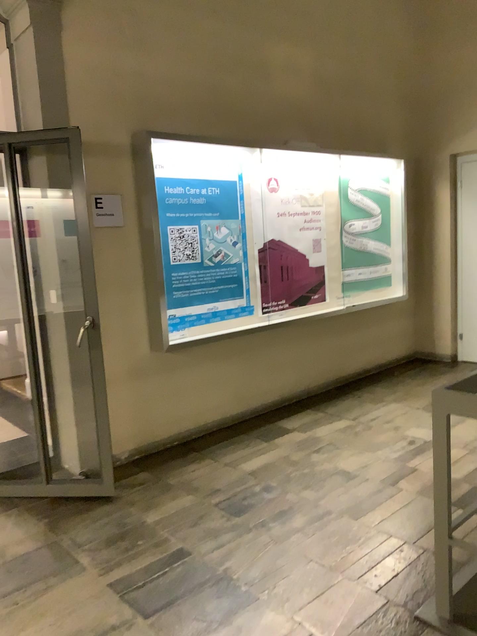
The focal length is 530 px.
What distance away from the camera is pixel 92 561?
2482 millimetres

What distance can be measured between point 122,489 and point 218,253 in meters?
1.85

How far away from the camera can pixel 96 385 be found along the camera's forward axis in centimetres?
305

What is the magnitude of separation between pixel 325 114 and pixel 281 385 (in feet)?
8.08

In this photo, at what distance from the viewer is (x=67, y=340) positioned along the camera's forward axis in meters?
3.45

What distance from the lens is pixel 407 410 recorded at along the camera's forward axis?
171 inches

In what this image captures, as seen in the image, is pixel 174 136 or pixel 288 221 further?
pixel 288 221

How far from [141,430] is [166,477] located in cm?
50

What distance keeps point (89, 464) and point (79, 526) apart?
615 millimetres

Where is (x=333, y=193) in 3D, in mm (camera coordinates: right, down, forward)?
(885, -1087, 4902)

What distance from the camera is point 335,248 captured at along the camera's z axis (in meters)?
4.99

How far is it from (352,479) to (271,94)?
309 cm

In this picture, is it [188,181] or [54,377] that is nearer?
[54,377]

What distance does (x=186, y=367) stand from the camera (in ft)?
13.1

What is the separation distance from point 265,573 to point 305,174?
3.34 meters

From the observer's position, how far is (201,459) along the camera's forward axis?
11.9 ft

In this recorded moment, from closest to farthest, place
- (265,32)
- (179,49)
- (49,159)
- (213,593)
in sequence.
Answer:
(213,593) < (49,159) < (179,49) < (265,32)

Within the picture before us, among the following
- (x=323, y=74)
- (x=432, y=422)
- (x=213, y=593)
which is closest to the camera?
(x=432, y=422)

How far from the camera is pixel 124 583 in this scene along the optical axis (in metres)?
2.31

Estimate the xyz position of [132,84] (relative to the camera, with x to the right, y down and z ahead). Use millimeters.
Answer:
(-706, -1513, 3529)

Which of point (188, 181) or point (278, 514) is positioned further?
point (188, 181)

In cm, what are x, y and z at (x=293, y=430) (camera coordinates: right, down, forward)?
(43, 92, 409)

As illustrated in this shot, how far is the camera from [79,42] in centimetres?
328
